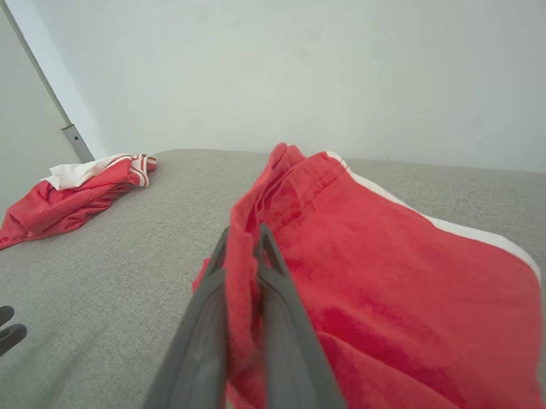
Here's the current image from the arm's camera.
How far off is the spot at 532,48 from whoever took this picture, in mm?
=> 383
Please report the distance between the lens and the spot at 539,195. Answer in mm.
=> 231
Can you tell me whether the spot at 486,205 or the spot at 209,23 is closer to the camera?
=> spot at 486,205
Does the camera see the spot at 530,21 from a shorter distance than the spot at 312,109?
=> yes
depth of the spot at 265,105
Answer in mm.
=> 638
